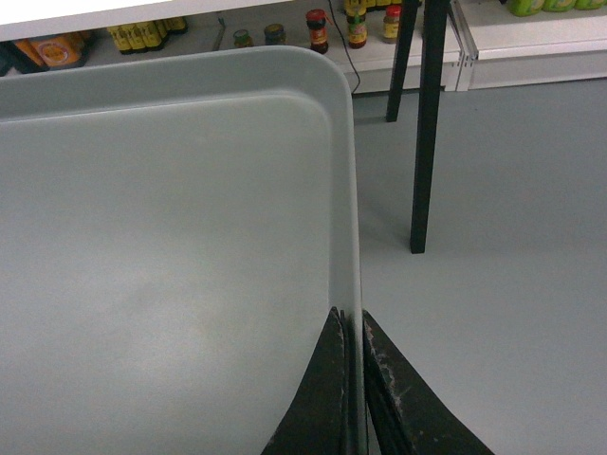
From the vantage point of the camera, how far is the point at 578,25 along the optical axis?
1.277 metres

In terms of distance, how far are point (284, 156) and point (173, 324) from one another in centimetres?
6.9

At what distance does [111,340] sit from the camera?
10.7cm

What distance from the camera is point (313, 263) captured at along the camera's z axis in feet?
0.377

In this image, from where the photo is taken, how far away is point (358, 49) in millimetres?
1347

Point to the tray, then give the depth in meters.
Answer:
(172,237), 0.122 meters

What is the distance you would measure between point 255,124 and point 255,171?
23 millimetres

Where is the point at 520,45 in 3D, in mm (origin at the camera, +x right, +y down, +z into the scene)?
(699, -634, 1251)

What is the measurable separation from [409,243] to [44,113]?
997 mm

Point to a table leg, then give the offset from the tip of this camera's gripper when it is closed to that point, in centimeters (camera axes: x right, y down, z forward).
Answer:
(427, 123), offset (25.0, -27.0, 73.3)

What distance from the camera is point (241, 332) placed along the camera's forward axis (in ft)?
0.344

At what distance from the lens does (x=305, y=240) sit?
4.68 inches

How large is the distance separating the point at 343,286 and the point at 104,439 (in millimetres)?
73

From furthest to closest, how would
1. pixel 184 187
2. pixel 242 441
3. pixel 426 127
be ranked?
1. pixel 426 127
2. pixel 184 187
3. pixel 242 441

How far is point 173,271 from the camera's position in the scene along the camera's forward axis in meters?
0.116

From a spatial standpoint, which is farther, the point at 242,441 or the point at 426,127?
the point at 426,127

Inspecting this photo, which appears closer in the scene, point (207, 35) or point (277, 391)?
point (277, 391)

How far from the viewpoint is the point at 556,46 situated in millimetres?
1238

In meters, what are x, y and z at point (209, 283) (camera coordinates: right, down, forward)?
(-0.030, 0.014, 0.113)
